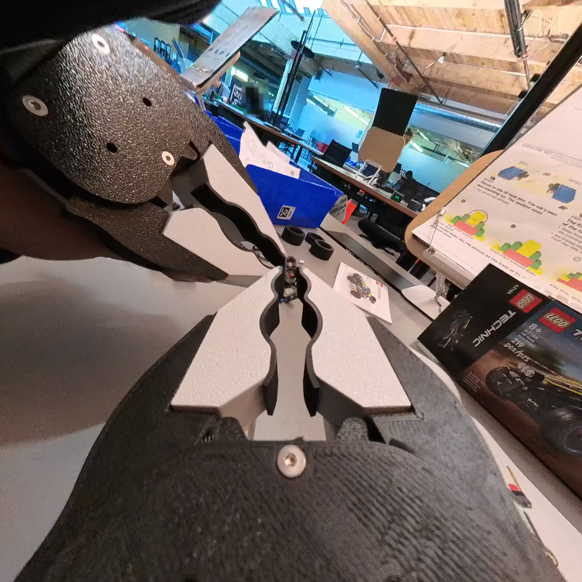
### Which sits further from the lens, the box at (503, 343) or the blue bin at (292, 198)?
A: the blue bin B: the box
A: the blue bin

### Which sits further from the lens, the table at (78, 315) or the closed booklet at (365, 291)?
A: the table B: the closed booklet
B: the closed booklet

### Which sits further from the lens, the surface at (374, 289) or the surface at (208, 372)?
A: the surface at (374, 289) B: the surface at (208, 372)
A: the surface at (374, 289)

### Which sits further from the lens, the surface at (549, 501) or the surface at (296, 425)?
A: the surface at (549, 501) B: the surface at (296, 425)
A: the surface at (549, 501)

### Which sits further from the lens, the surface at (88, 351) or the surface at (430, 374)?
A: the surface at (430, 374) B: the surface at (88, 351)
B: the surface at (88, 351)

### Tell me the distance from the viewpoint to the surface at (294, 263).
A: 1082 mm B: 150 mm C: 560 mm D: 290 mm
B: 150 mm

